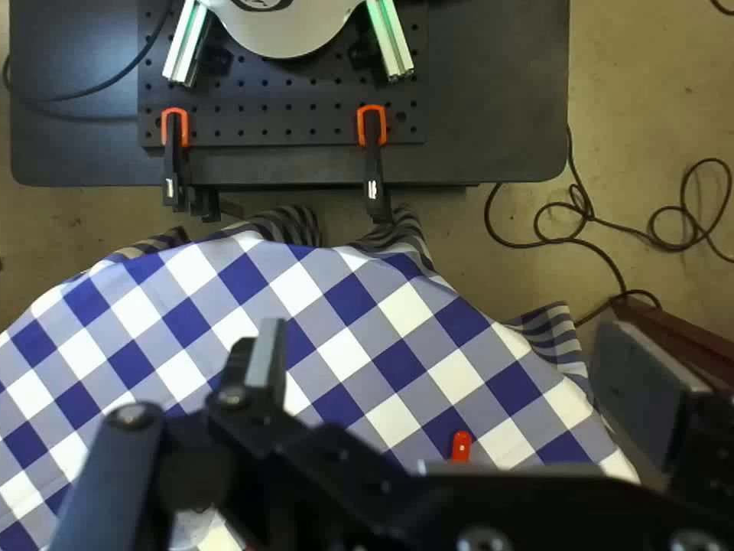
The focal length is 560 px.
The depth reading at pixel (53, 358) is 24.3 in.
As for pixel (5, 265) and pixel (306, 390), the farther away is pixel (5, 265).
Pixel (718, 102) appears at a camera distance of 51.2 in.
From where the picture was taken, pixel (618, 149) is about 51.7 in away.
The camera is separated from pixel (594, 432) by 22.8 in.
